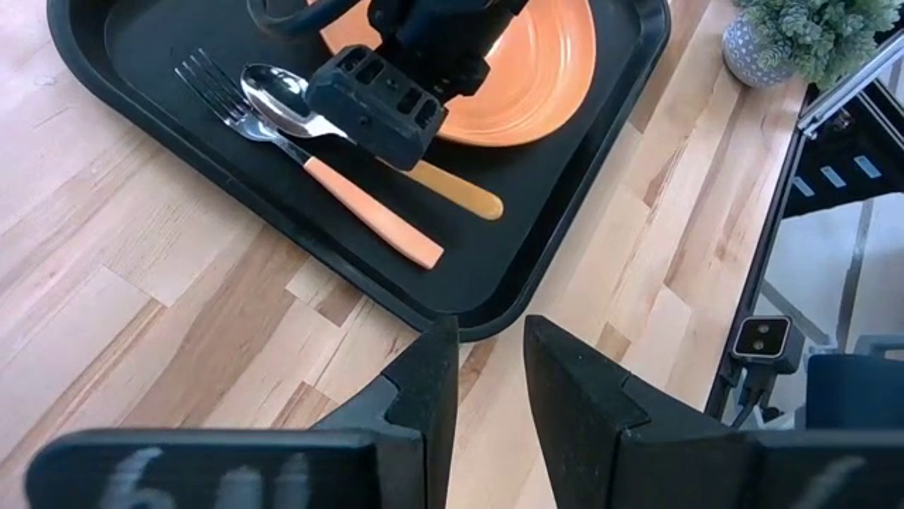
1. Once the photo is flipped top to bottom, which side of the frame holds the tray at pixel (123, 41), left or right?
left
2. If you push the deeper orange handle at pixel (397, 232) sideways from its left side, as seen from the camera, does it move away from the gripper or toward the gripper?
toward the gripper
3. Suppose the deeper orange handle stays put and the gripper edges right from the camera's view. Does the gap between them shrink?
no
